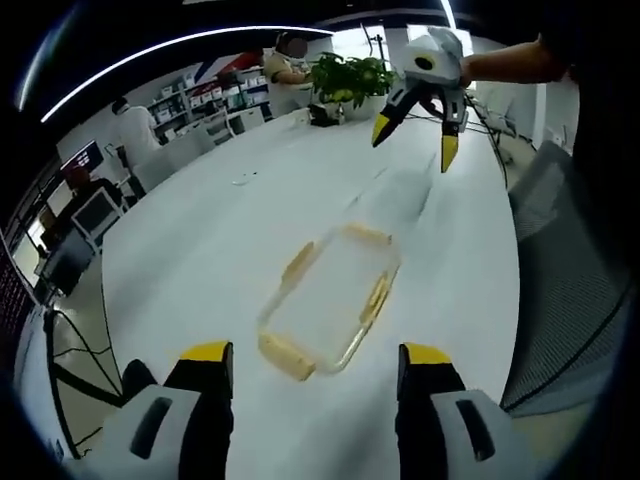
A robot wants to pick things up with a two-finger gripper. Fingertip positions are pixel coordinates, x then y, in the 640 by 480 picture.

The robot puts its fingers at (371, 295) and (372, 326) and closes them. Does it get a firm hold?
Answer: No

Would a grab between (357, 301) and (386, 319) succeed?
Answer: Yes

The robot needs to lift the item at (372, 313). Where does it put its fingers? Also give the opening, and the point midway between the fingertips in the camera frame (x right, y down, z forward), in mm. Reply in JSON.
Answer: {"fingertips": [[361, 301], [388, 312]], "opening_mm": 31, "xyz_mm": [58, 59, 201]}

